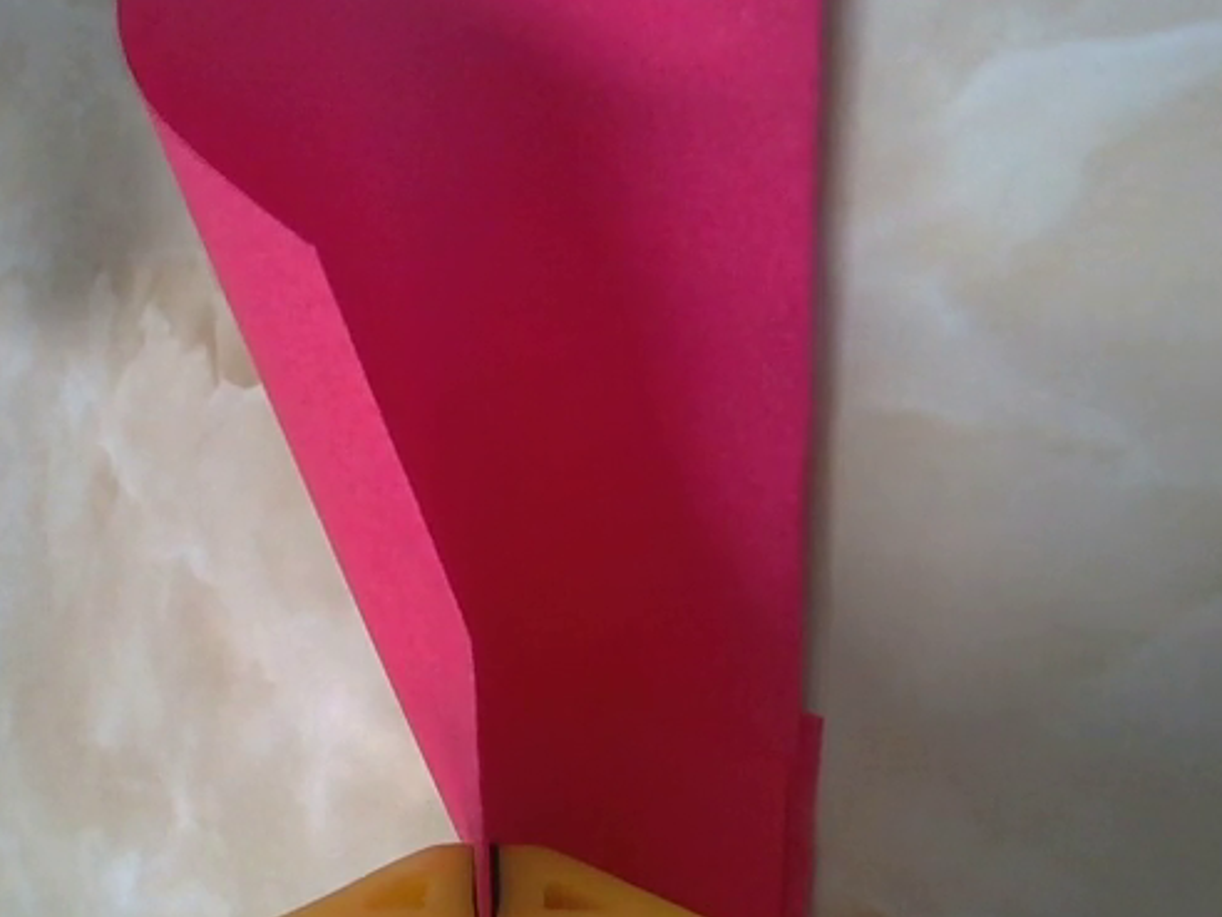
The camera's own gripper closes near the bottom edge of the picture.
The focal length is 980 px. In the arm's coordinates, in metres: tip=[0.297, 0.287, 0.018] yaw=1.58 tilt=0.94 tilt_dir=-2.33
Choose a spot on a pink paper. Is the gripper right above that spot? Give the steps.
Pink paper: pixel (493, 165)
Where the gripper would land: (543, 887)
Offset right in the image ~ 0.003 m
Offset up in the image ~ 0.074 m
Image right, in the arm's axes = (cos(yaw), sin(yaw)) = (cos(1.58), sin(1.58)) = (-0.009, 1.000)
Image up, in the arm's axes = (-sin(yaw), cos(yaw)) = (-1.000, -0.009)
Move = offset right * image right + offset up * image up = 0.003 * (-0.009, 1.000) + 0.074 * (-1.000, -0.009) = (-0.074, 0.002) m
New position = tip + move = (0.297, 0.287) + (-0.074, 0.002) = (0.223, 0.289) m
Distance to move = sqrt((-0.074)**2 + 0.002**2) = 0.074 m
Lined up (within 0.02 m)? 0.074 >= 0.02, so no
